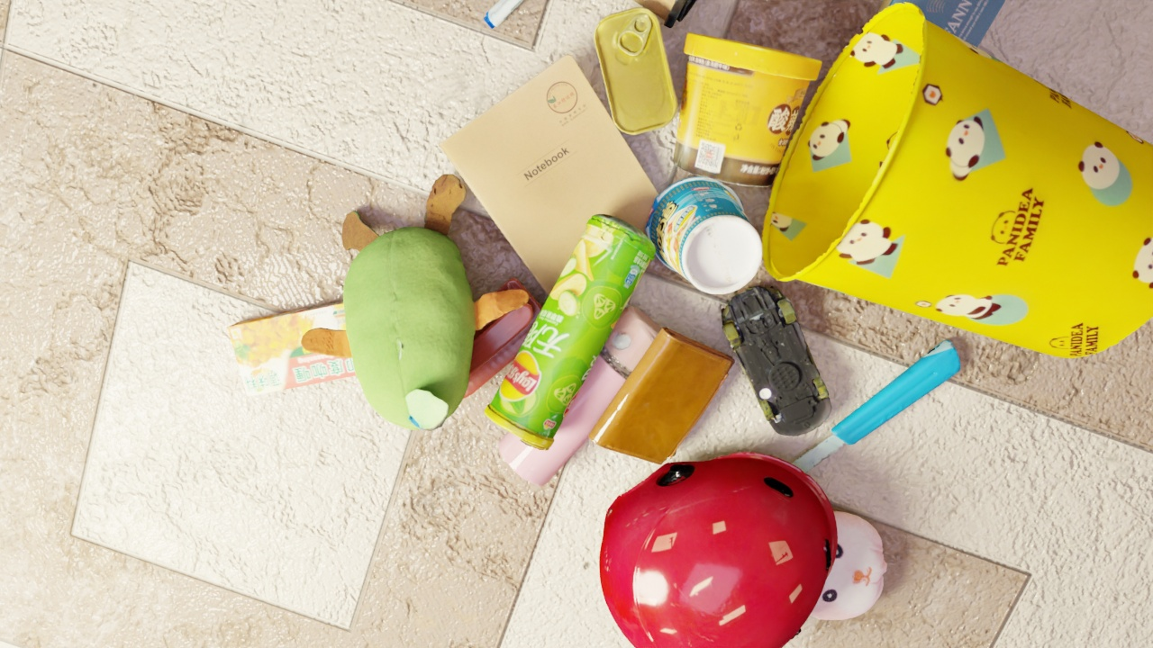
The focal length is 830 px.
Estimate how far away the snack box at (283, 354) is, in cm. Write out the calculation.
Opposite edges: (230, 343), (345, 321)
Physical size parallel to the image plane ≈ 12.0 cm
Apparent size = sqrt((345 - 230)^2 + (343 - 321)^2) = 117 px
Depth = focal length * physical size / apparent size = 830 * 12.0 / 117 = 85.1 cm
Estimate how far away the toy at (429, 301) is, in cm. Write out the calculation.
Opposite edges: (458, 177), (328, 355)
Physical size parallel to the image plane ≈ 20.7 cm
Apparent size = sqrt((458 - 328)^2 + (355 - 177)^2) = 220 px
Depth = focal length * physical size / apparent size = 830 * 20.7 / 220 = 78.1 cm
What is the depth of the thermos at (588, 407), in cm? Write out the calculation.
Opposite edges: (655, 323), (513, 472)
Physical size parallel to the image plane ≈ 20.6 cm
Apparent size = sqrt((655 - 513)^2 + (472 - 323)^2) = 206 px
Depth = focal length * physical size / apparent size = 830 * 20.6 / 206 = 83.0 cm
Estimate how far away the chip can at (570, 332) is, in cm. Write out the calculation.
Opposite edges: (628, 224), (513, 434)
Physical size parallel to the image plane ≈ 22.2 cm
Apparent size = sqrt((628 - 513)^2 + (434 - 224)^2) = 239 px
Depth = focal length * physical size / apparent size = 830 * 22.2 / 239 = 77.1 cm
